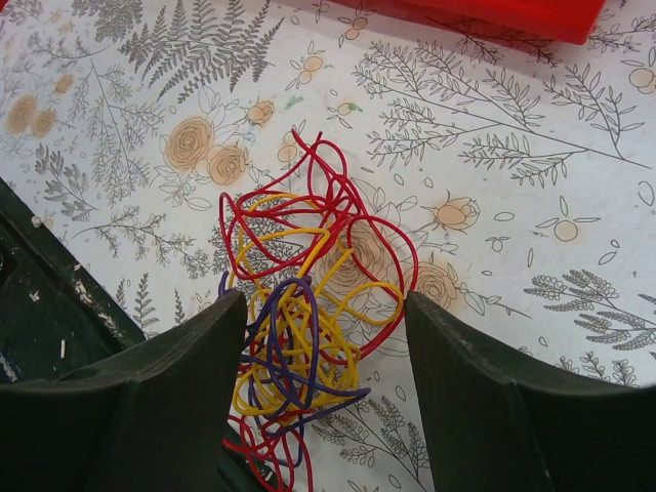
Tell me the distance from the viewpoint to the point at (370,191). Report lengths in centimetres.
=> approximately 21.2cm
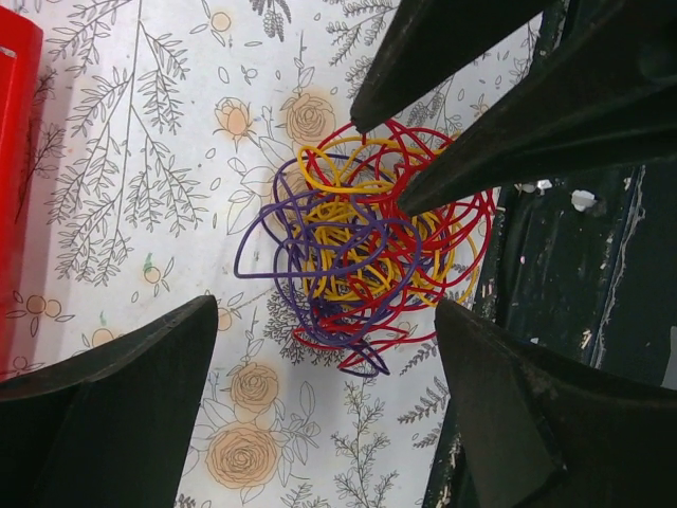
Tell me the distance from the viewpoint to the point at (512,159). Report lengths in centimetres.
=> approximately 10.4cm
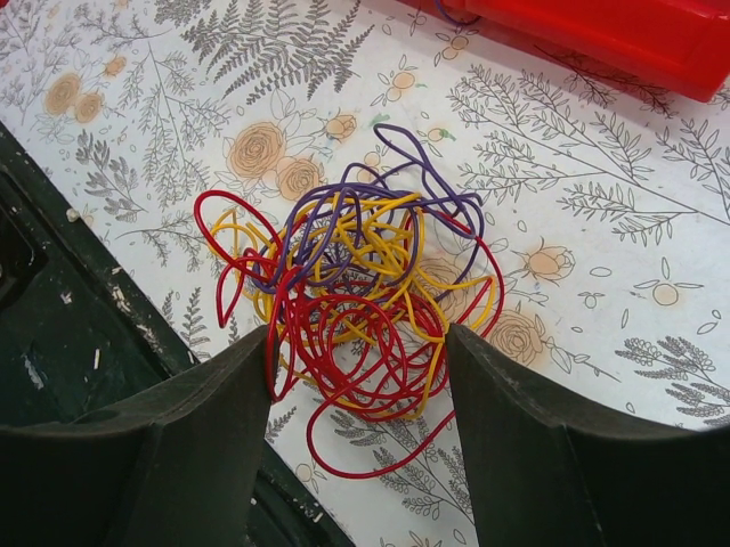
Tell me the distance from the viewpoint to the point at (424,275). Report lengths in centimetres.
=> approximately 21.4cm
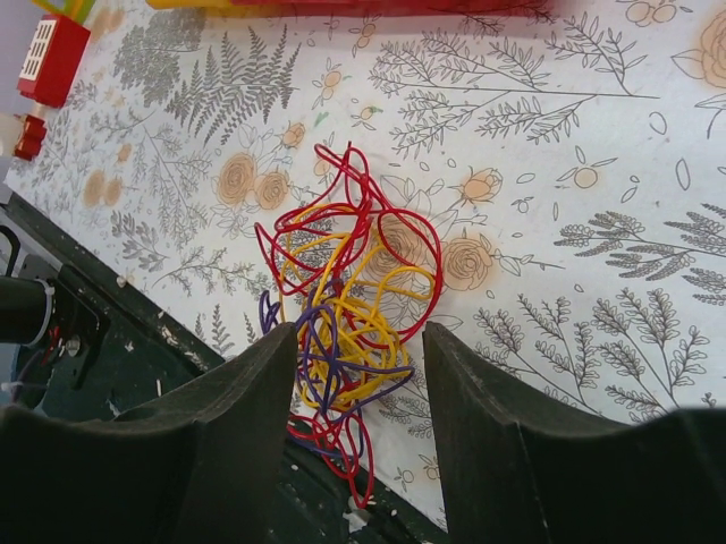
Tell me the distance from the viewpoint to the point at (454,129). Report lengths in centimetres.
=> approximately 23.2cm
